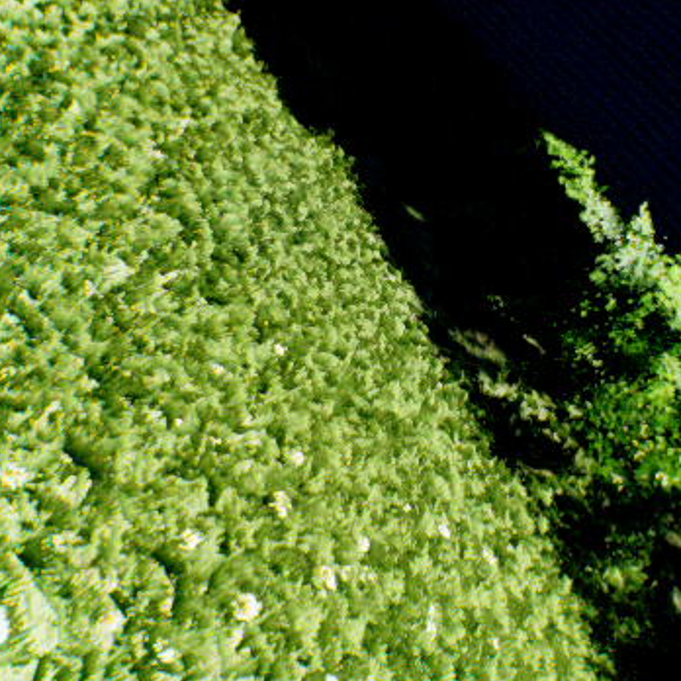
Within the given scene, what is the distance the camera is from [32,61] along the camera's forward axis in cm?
273

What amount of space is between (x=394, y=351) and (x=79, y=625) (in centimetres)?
246

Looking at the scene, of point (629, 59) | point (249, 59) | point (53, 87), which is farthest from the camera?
point (629, 59)

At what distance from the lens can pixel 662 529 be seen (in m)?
4.40

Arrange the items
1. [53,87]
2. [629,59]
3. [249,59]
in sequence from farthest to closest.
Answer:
[629,59], [249,59], [53,87]

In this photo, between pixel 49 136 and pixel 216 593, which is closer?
pixel 216 593

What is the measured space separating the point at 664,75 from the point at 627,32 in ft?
3.35

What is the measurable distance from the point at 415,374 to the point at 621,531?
187 centimetres

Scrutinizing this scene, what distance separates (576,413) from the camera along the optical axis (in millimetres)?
5009

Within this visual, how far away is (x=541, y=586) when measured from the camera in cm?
353

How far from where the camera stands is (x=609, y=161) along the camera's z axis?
8631mm

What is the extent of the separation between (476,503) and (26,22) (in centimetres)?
330

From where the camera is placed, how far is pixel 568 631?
337 cm

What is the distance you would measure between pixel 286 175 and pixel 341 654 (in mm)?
2742

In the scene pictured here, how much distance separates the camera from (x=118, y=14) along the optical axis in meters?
3.53

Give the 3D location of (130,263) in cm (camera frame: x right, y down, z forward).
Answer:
(-80, -32, 257)

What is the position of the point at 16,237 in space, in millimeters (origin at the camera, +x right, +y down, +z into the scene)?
(-1036, -355, 2192)

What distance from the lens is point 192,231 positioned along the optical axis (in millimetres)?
2909

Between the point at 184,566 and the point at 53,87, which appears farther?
the point at 53,87

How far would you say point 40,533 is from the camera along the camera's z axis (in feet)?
6.02

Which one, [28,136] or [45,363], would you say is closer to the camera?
[45,363]

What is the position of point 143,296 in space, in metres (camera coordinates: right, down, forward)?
(-0.75, -0.19, 2.59)

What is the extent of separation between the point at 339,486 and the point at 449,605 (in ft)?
2.41
